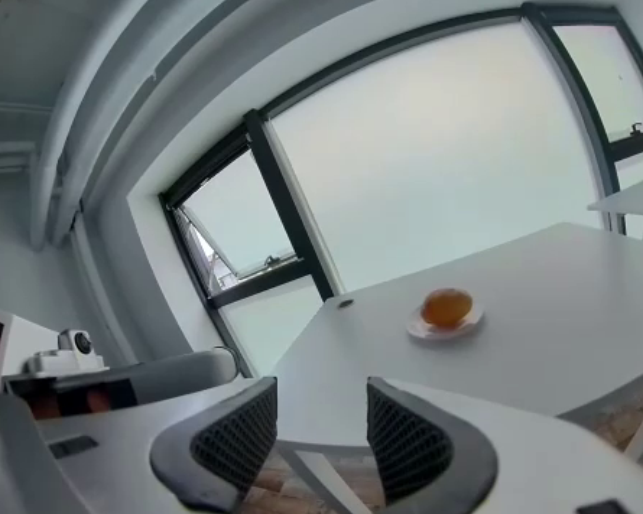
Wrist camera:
Question: Range to the surface at (x=133, y=199) in cm? Answer in JSON.
Answer: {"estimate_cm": 115.3}

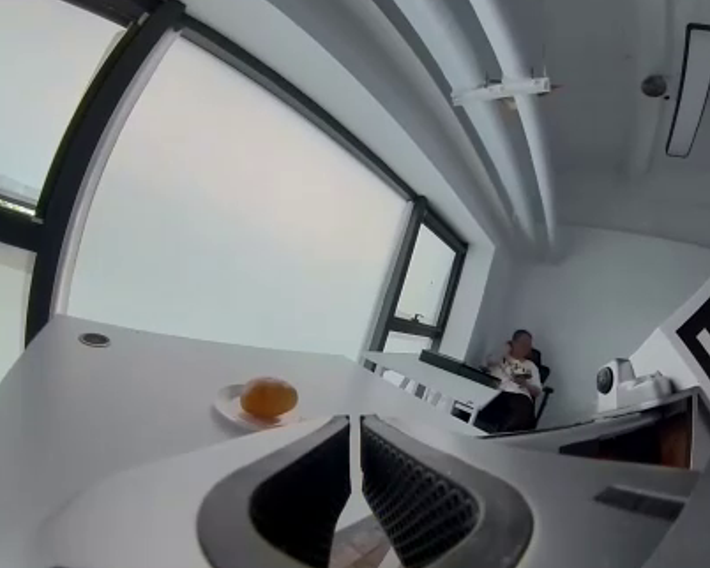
Question: Range to the surface at (x=329, y=117) in cm? Answer in JSON.
Answer: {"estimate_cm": 111.5}

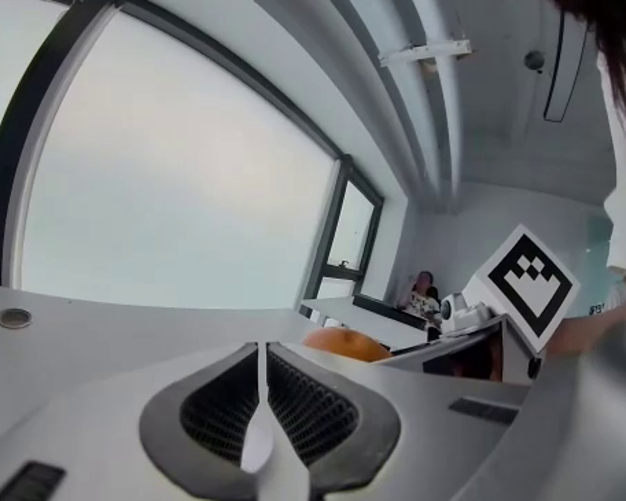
Question: Range to the surface at (x=111, y=210) in cm? Answer in JSON.
Answer: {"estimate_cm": 49.9}

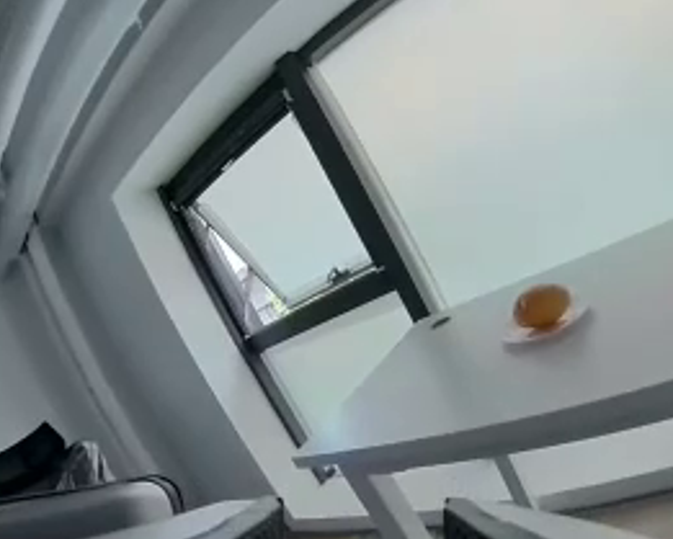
Question: Range to the surface at (x=437, y=243) in cm? Answer in JSON.
Answer: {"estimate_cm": 133.6}

